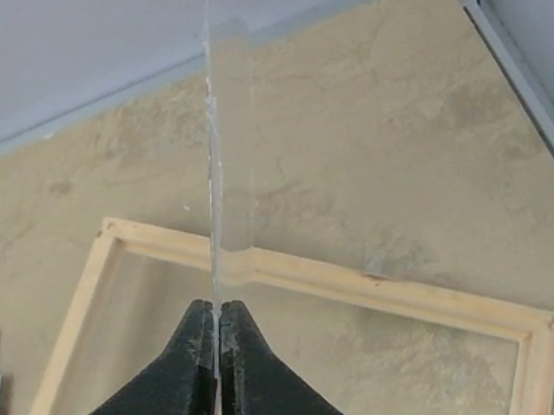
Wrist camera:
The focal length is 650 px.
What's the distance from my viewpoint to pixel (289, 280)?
20.0 in
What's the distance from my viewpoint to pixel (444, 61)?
22.5 in
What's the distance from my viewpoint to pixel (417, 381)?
17.9 in
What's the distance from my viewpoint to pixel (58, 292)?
21.8 in
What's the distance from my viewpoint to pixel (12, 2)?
21.4 in
